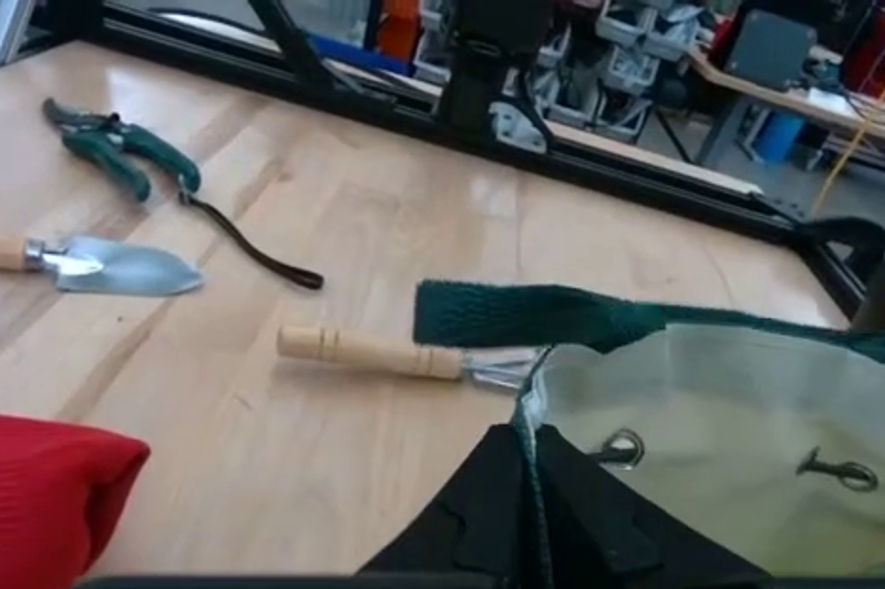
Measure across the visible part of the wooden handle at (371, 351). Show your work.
Physical span ≈ 9.4 cm
Opposite edges: (277, 337), (461, 365)
Span in pixels = √((461 − 277)² + (365 − 337)²) = 186 px
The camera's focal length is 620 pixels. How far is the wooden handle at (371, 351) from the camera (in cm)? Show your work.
Distance from the camera = focal length × physical span / span in pixels = 620 × 9.4 / 186 = 31.3 cm
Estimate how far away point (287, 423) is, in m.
0.275
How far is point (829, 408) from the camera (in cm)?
16.0
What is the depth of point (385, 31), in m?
2.366
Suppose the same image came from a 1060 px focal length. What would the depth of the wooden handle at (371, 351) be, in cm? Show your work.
Distance from the camera = focal length × physical span / span in pixels = 1060 × 9.4 / 186 = 53.6 cm
